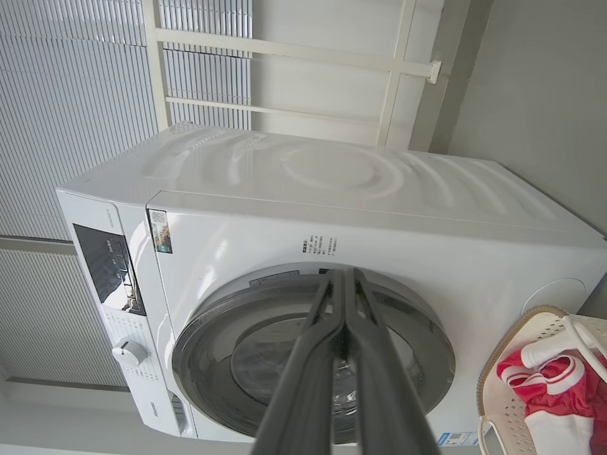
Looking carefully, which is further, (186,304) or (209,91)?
(209,91)

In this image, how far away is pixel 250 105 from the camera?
4.079 ft

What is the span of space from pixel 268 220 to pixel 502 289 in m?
0.374

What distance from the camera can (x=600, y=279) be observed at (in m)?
0.435

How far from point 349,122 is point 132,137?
90.4 cm

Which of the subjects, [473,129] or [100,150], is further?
[100,150]

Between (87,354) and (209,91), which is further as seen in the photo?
(87,354)

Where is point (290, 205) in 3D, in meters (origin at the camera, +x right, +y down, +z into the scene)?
(-0.018, -0.032, 0.461)

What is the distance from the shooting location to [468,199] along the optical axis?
0.528m

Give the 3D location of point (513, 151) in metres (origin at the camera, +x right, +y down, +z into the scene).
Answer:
(0.521, -0.190, 0.719)

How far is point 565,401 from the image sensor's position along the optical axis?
38.6 cm

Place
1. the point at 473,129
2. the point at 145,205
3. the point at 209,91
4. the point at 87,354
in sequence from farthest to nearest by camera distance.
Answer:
the point at 87,354, the point at 209,91, the point at 473,129, the point at 145,205

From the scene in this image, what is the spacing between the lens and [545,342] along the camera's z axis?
1.399 ft

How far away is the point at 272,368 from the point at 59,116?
4.580 ft

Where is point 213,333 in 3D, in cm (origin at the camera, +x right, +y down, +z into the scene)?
(-13.5, 16.1, 48.3)

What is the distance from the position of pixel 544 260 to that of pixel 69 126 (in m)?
1.679

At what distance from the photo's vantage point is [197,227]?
441mm

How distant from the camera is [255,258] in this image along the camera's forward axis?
0.459 metres

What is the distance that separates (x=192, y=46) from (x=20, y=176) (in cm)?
102.1

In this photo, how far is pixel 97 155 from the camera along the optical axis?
54.93 inches

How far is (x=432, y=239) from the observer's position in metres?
0.419

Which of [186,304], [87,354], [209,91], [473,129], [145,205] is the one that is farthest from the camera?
[87,354]

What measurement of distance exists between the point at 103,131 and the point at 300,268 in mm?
1296
